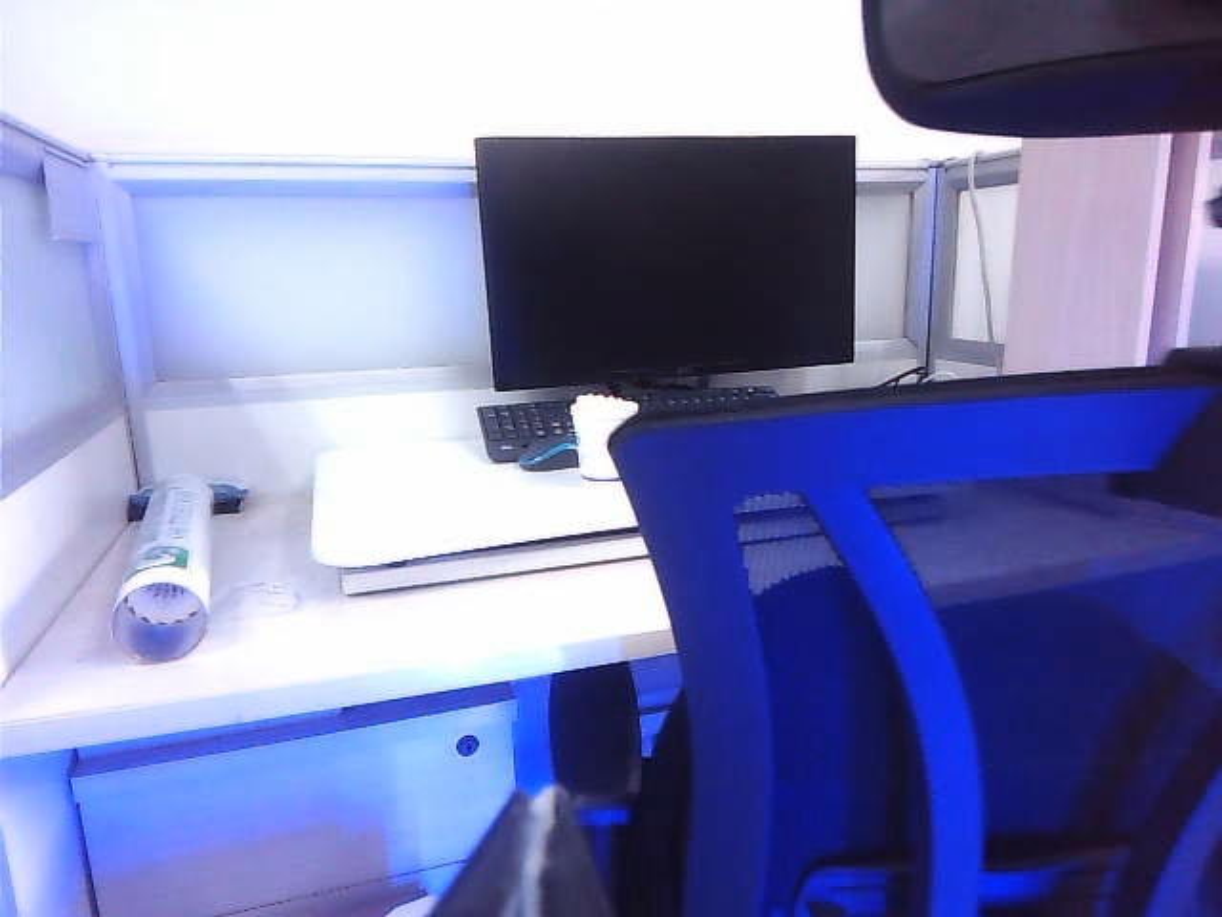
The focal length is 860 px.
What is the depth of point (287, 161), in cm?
115.8
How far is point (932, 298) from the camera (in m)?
1.431
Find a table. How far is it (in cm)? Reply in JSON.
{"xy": [384, 633], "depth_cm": 76.1}
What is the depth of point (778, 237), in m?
1.190
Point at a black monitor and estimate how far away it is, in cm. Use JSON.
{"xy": [667, 258], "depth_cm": 115.2}
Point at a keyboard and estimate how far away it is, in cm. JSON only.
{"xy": [526, 426], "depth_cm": 121.1}
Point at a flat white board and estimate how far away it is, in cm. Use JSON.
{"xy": [461, 505], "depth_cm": 95.9}
